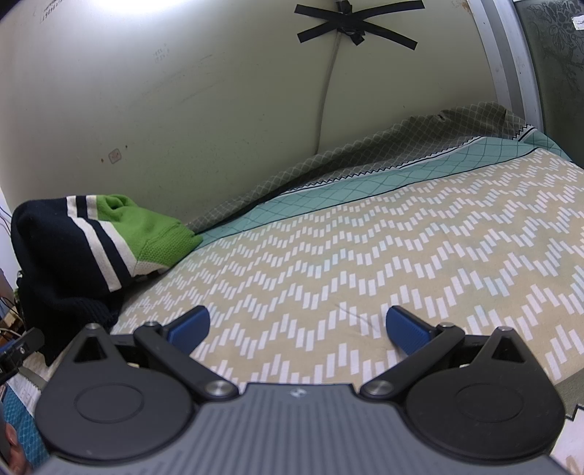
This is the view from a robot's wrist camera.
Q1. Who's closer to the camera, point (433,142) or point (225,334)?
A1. Point (225,334)

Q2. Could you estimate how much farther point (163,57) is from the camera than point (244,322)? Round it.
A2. 0.15 metres

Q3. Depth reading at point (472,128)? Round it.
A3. 0.34 metres

